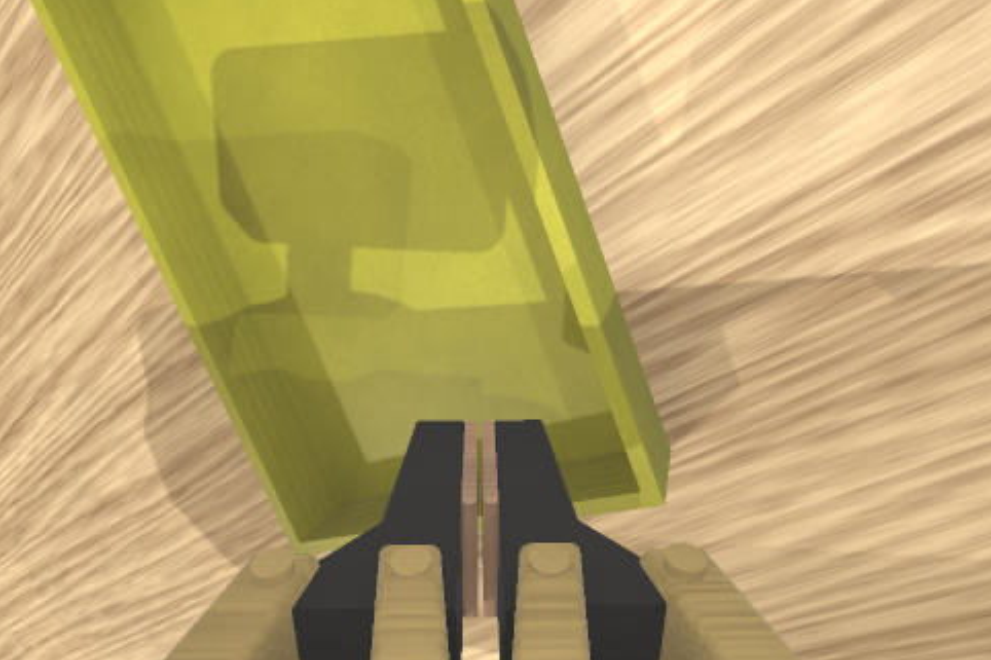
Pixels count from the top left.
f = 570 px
Centering the claw on the tray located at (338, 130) means moving it 0.031 meters left and 0.057 meters up.
Measured along the approach axis, the fingertips are short of the tray by 0.046 meters.
Measured left/right from the fingertips, point (311, 216) sits 0.039 meters left.
In the tool frame, the up-or-down offset from the tool line to point (311, 216) is 0.038 meters up.
To aim the arm at point (352, 276), jog it 0.030 meters left and 0.024 meters up.
